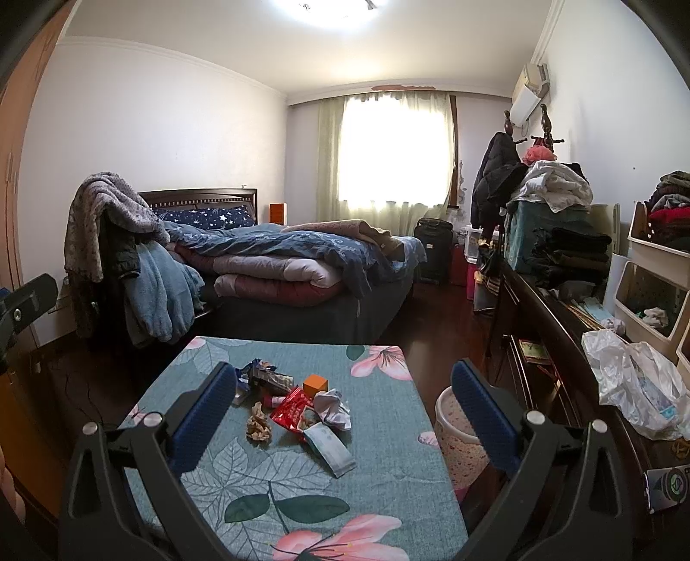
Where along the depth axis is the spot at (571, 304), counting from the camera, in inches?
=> 24.4 inches
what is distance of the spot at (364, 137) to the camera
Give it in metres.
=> 3.071 metres
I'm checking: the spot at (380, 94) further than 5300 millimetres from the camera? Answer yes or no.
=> No
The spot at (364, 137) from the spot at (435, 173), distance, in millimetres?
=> 1040 millimetres
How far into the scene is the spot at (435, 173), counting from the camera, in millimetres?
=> 2890 millimetres
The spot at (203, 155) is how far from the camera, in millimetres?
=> 2273 millimetres
